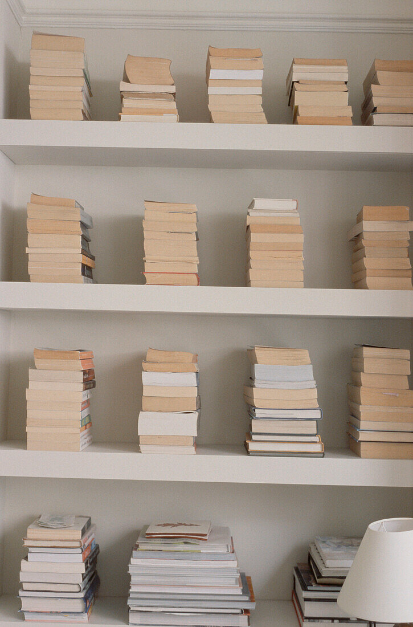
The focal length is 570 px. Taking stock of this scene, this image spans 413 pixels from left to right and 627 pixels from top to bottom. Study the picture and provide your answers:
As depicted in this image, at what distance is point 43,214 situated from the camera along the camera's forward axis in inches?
66.1

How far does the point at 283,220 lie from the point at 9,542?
1.35 metres

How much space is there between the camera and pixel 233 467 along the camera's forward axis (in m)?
1.62

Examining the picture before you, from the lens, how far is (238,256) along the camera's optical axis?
190cm

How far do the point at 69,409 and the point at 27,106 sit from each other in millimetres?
1045

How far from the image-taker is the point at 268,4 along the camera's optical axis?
1922 mm

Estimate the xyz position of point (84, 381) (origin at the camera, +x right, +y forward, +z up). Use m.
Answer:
(-0.36, 1.69, -0.20)

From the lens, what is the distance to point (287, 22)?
1.93 meters

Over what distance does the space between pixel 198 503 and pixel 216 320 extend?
60 centimetres

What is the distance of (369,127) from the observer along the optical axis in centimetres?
169

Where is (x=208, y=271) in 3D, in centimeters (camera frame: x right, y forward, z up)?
(1, 190, 14)

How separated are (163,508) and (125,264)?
0.81 meters

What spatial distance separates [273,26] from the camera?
6.35 feet

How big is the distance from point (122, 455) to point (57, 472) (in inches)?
7.5

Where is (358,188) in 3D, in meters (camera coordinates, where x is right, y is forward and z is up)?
(0.51, 1.91, 0.42)

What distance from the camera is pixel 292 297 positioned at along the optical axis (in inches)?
64.8

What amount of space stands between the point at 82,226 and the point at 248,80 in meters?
0.66

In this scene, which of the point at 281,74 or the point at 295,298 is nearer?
the point at 295,298

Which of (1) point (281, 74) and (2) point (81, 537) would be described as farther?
(1) point (281, 74)

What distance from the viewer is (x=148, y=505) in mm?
1849
